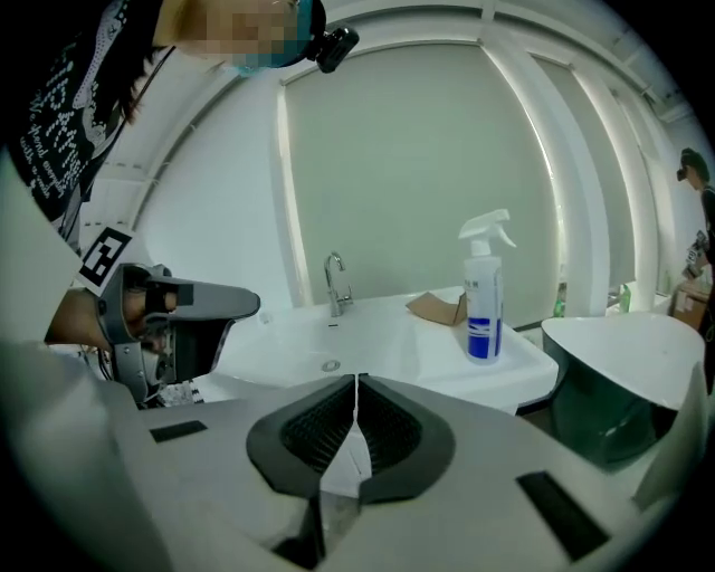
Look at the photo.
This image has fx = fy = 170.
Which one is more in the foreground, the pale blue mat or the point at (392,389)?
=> not in frame
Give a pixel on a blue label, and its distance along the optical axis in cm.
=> (479,339), 23cm
